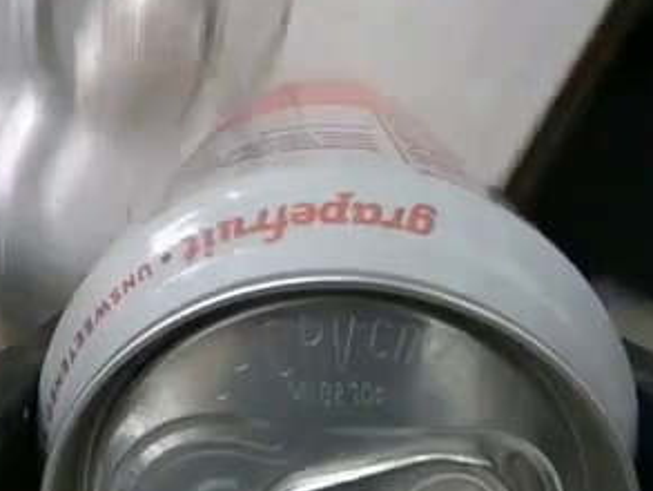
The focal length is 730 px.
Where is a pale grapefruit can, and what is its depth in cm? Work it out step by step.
Position in the image: (344, 393)
Edge pixels: (47, 349), (622, 349)
Apparent span = 622 - 47 = 575 px
Physical span ≈ 6.3 cm
Depth = focal length × physical span / apparent span = 730 × 6.3 / 575 = 8.0 cm
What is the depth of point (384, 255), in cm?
7.0
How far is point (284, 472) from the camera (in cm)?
7.6
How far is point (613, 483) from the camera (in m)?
0.07
